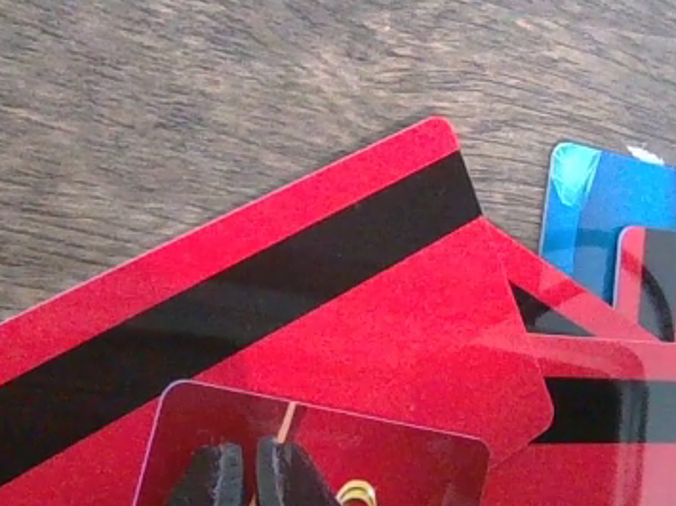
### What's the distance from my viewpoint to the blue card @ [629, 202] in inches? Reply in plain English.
The depth is 5.4 inches.

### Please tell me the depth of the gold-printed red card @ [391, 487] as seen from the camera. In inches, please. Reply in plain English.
Depth: 4.4 inches.

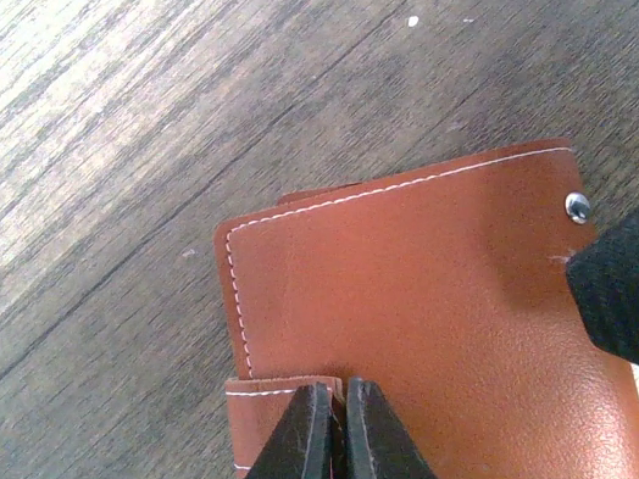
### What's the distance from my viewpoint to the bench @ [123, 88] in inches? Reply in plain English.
The depth is 5.4 inches.

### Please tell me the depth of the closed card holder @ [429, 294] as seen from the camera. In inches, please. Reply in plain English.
Depth: 3.9 inches.

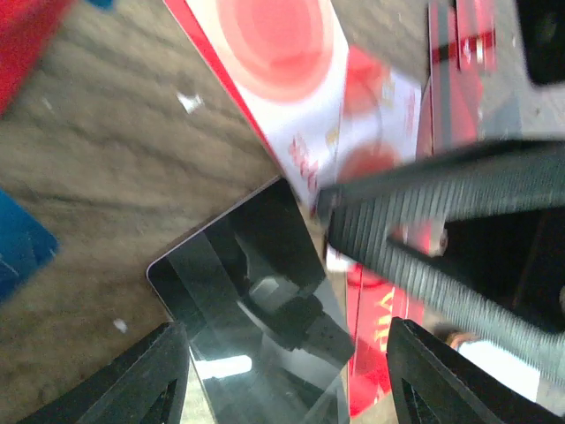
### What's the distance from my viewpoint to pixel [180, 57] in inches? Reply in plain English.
The depth is 3.6 inches.

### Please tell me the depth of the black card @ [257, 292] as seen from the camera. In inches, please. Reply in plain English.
Depth: 4.5 inches.

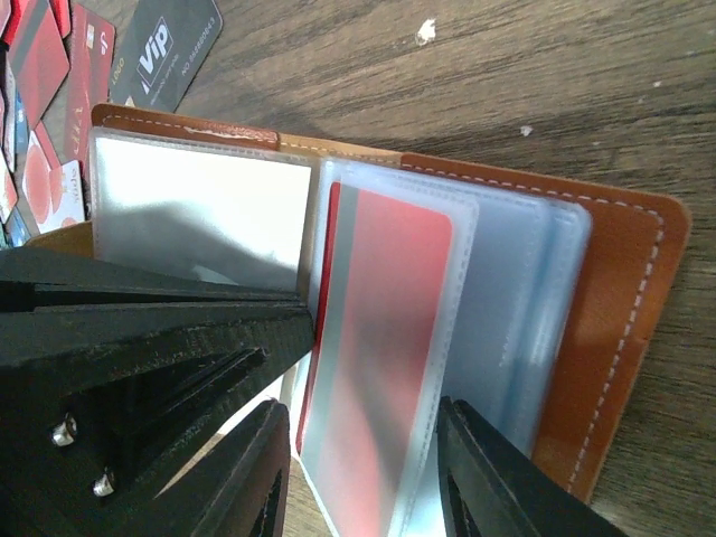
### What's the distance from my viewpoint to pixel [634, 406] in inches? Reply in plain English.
The depth is 3.3 inches.

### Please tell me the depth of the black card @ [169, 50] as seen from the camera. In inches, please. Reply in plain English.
Depth: 6.9 inches.

